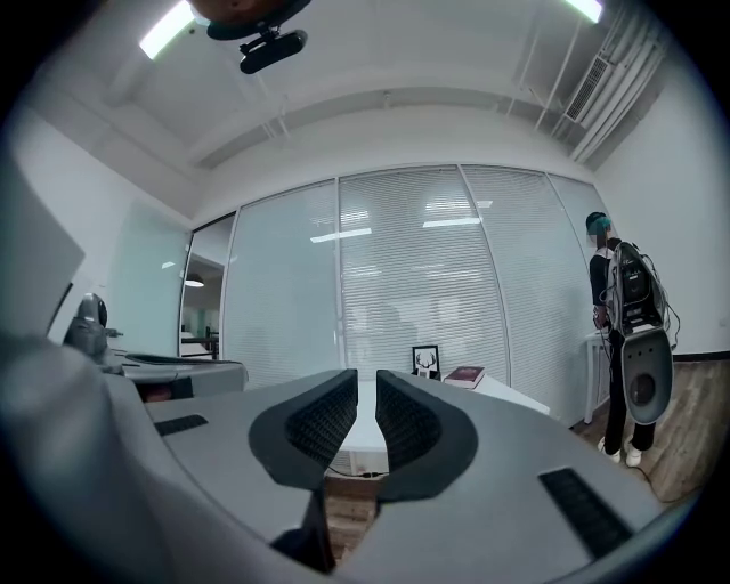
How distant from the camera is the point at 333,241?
1.292 meters

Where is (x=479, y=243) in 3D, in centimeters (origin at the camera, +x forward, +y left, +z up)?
(111.4, -83.5, 34.5)

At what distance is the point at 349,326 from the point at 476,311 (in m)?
0.863

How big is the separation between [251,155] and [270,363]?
2.662 m

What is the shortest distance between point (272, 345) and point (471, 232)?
175.5cm

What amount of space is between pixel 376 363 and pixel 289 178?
1.906 metres

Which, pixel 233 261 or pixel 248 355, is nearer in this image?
pixel 248 355

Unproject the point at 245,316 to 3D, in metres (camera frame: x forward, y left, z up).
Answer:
(1.308, 1.040, -0.226)

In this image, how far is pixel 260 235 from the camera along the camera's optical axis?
1442mm

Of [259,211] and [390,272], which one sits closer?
[390,272]

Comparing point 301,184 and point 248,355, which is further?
point 301,184

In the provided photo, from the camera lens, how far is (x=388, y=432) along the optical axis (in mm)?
84

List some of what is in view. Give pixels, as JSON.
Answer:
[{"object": "backpack", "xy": [622, 301]}]

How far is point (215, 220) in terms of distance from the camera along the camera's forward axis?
1663 mm

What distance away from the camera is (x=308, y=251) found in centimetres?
131.1

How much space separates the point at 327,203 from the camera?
4.510ft

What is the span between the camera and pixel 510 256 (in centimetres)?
105.9

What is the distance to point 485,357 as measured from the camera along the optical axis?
38.14 inches
